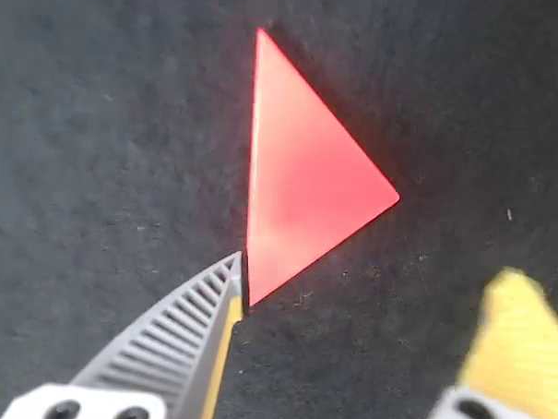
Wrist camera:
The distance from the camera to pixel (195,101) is 0.13 metres.
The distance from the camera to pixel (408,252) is 0.15 metres.
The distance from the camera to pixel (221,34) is 0.12 metres.
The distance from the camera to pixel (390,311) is 0.16 metres.
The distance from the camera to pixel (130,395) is 0.07 metres.
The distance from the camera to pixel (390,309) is 0.16 metres.
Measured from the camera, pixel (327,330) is 0.17 metres away.
